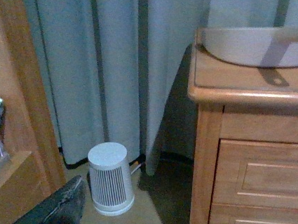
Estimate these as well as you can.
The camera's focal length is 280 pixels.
- In terms of distance from the camera, does the spot at pixel (227, 144) exceed the small white heater located at (110, 177)? Reply YES or NO.
- NO
- Estimate how far from the lens the spot at pixel (256, 102) is.
- 39.1 centimeters
- Okay, the spot at pixel (106, 14) versus the spot at pixel (20, 96): which one's closer to the camera?
- the spot at pixel (20, 96)
- Ranking the spot at pixel (97, 106) and the spot at pixel (219, 8) by distance from the camera, which comes out farther?
- the spot at pixel (97, 106)
- How far from the camera would you say the spot at pixel (119, 122) is?
- 85.8 centimeters
